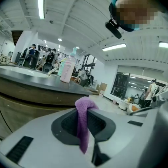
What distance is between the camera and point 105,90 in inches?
139.51

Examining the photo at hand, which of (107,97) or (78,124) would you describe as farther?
(107,97)

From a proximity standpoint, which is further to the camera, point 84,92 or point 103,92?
point 103,92

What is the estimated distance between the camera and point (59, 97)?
142mm

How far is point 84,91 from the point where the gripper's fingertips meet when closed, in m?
0.08

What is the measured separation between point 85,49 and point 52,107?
350.7 centimetres

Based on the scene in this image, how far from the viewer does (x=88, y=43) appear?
7.841 ft

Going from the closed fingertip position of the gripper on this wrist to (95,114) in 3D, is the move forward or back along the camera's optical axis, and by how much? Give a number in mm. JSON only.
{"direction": "back", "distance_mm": 37}

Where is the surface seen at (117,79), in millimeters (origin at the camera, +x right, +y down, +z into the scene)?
(2359, -331, 3174)

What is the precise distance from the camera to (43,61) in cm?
216.6

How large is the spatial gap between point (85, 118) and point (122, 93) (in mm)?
3745

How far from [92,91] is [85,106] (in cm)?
352.3

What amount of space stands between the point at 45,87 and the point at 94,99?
2.48 m

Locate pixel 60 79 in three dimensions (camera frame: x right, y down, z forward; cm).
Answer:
(-11.6, -2.4, 23.2)

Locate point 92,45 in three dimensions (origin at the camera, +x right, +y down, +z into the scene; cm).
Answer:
(53.9, -225.8, 243.3)

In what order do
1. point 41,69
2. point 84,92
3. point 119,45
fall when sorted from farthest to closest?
point 41,69 → point 119,45 → point 84,92

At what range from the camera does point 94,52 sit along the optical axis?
3.07m

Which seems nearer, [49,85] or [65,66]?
[49,85]

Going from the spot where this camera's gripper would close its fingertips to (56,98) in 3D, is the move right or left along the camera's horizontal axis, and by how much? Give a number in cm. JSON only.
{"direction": "left", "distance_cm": 8.5}

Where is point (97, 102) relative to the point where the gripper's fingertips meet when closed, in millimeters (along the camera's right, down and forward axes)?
(635, 788, 2078)

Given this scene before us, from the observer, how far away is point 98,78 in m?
4.17

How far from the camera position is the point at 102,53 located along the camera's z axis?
9.704ft

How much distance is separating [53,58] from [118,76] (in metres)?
3.93

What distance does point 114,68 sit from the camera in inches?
128.82

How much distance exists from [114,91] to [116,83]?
593mm

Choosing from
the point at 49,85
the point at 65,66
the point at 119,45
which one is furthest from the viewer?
the point at 119,45

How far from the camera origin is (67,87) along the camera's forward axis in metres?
0.17
